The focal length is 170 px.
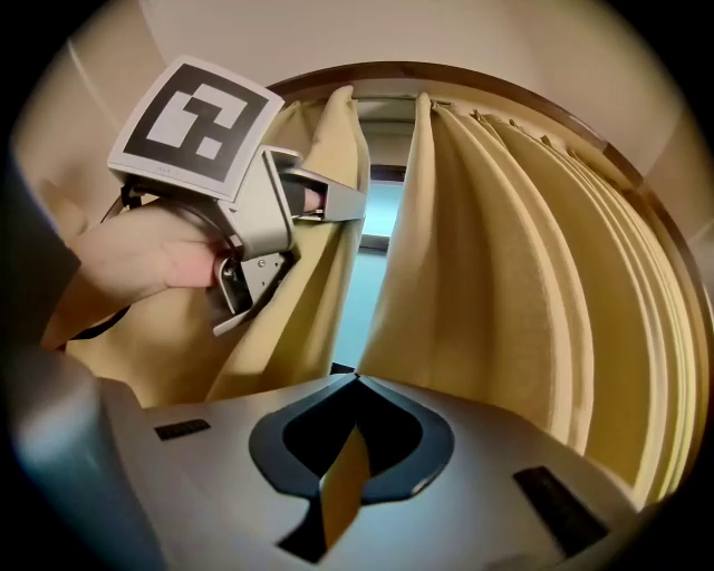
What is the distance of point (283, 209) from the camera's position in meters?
0.09

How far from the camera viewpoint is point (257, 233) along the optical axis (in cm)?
8.3

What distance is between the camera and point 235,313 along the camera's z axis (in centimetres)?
9.7

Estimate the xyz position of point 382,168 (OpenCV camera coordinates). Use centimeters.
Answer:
(6.9, -37.5, 46.7)

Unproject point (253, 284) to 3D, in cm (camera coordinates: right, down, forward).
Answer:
(-7.0, -0.1, 10.0)

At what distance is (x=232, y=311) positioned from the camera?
9.6 cm

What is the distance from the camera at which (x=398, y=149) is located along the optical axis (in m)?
0.51

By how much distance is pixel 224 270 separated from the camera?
9.3 centimetres

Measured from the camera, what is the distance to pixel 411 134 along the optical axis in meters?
0.57

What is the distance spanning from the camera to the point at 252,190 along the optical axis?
7.4cm

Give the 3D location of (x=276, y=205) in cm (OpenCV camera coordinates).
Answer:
(-4.8, -4.6, 8.5)

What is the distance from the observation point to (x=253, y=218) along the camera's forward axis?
0.08 metres
